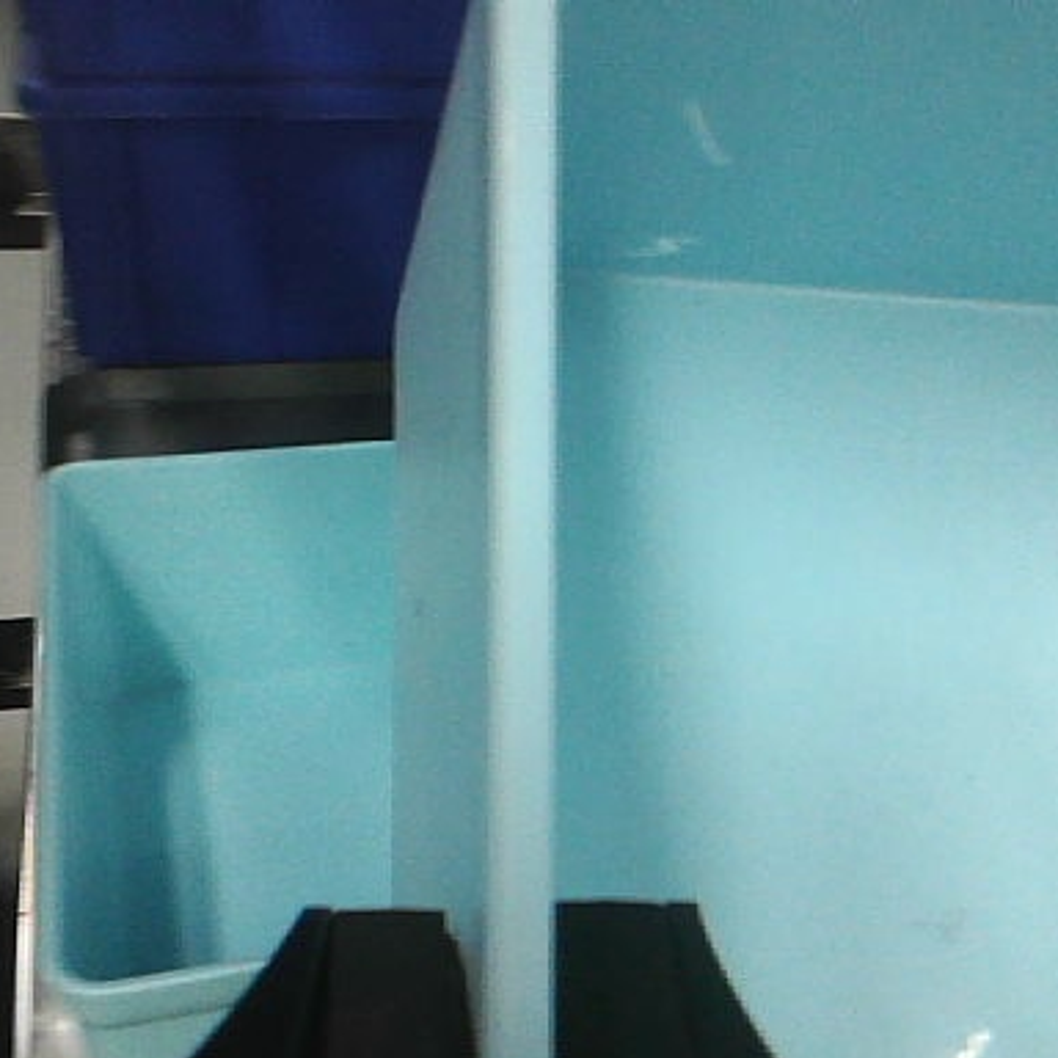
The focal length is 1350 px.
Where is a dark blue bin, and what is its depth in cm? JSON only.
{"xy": [238, 219], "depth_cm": 68.7}
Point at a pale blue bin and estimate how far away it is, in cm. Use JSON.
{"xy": [219, 585], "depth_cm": 51.9}
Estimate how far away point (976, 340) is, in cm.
23.4
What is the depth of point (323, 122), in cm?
66.0
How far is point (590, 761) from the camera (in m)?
0.199
